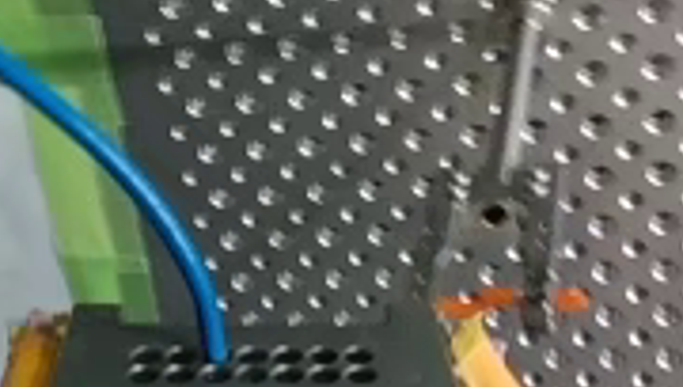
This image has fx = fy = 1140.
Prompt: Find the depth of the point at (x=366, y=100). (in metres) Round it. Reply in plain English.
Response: From where the picture was taken, the point at (x=366, y=100) is about 0.41 meters away.

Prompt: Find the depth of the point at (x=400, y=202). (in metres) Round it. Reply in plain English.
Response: From where the picture was taken, the point at (x=400, y=202) is about 0.43 meters away.

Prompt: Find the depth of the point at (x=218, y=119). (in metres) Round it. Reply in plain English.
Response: From where the picture was taken, the point at (x=218, y=119) is about 0.43 meters away.

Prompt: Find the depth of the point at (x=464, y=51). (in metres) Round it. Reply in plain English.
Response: From where the picture was taken, the point at (x=464, y=51) is about 0.40 meters away.

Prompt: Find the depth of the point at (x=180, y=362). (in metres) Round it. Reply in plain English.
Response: From where the picture was taken, the point at (x=180, y=362) is about 0.12 meters away.

